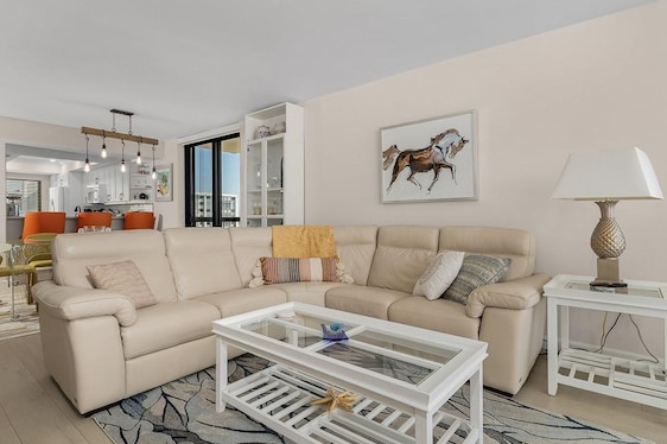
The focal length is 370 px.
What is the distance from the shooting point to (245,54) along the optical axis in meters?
3.09

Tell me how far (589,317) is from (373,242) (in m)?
1.73

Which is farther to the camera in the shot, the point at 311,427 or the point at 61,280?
the point at 61,280

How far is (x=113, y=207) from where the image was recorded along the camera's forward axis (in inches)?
326

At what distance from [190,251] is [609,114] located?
3.25m

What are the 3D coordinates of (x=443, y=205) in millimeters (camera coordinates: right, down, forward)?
(989, -145, 3332)

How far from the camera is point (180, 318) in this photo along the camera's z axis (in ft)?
7.39

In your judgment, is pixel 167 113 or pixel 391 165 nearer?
pixel 391 165

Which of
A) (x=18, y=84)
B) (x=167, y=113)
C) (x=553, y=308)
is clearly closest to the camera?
(x=553, y=308)

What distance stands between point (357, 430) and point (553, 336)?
124cm

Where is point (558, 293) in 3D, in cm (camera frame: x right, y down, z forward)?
(126, 40, 208)

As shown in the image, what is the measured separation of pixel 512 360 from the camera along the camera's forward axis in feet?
6.59

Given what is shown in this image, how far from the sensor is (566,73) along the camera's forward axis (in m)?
2.69

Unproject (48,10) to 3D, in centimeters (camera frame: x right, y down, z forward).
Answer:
(-185, -137, 240)

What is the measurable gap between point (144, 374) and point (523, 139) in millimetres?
3061

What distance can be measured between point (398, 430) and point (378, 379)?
1.71 feet

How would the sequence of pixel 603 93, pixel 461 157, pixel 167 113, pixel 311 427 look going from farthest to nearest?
pixel 167 113 → pixel 461 157 → pixel 603 93 → pixel 311 427

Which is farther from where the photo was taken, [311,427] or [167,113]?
[167,113]

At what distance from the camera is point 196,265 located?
295 cm

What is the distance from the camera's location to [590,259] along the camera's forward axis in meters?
2.60

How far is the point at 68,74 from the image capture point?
3466 millimetres

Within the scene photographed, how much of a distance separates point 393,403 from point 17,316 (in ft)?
14.2

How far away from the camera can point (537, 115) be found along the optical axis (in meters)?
2.81
